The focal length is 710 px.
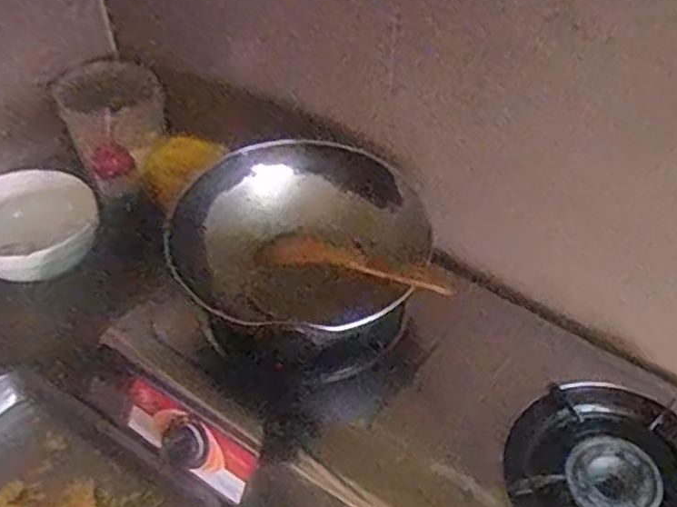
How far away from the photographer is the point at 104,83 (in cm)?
116.0

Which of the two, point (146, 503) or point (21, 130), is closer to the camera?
point (146, 503)

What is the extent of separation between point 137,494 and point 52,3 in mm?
597

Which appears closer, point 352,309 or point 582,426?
point 582,426

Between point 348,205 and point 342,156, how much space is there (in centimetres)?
6.1

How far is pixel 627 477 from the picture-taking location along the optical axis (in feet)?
2.222

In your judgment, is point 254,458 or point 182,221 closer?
point 254,458

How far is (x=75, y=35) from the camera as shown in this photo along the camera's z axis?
103.5cm

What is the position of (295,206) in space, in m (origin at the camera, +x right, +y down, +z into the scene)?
(-0.049, -0.054, 0.903)

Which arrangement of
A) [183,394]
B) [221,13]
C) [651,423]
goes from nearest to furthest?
[651,423] → [183,394] → [221,13]

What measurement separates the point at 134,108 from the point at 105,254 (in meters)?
0.222

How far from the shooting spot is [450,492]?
0.717 m

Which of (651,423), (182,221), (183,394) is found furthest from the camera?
(182,221)

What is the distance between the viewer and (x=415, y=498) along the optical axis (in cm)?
72.3

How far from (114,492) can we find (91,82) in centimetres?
63.3

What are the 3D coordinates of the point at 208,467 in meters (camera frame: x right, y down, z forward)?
(-0.137, 0.230, 0.753)

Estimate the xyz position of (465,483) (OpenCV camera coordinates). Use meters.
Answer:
(0.135, 0.245, 0.717)

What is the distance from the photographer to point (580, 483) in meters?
0.681

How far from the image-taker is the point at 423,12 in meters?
0.805

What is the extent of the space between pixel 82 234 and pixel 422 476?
596 mm

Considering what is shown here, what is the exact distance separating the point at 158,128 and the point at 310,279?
460 mm

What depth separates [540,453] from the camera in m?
0.709

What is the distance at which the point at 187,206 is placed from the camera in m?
0.885
